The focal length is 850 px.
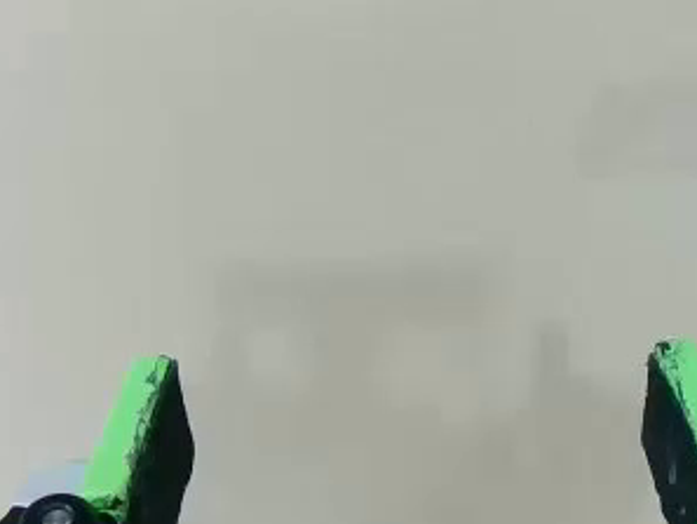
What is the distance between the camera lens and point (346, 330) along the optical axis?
10.05 inches

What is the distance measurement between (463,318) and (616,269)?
4.7 centimetres

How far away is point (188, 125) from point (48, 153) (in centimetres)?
5.3

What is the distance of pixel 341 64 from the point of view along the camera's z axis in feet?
0.834

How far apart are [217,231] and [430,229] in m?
0.066

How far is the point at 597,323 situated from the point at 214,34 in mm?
148

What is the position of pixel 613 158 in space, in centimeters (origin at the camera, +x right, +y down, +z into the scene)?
(7.7, -2.9, 23.8)

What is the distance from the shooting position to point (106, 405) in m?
0.272

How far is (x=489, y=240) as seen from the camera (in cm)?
24.6

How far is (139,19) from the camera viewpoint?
0.268m

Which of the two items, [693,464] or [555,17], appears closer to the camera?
[693,464]

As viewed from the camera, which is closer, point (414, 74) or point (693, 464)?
point (693, 464)

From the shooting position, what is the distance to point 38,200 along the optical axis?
0.905ft

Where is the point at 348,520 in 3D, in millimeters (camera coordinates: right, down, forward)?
(-1, 80, 257)

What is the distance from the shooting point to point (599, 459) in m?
0.241

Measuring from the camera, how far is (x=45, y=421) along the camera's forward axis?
0.909ft

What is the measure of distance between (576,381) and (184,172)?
0.136 metres

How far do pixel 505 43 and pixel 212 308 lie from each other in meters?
0.121

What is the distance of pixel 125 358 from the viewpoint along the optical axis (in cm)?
27.0

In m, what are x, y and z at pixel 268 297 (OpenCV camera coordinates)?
(-0.024, 0.011, 0.260)

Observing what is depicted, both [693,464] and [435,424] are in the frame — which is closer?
[693,464]
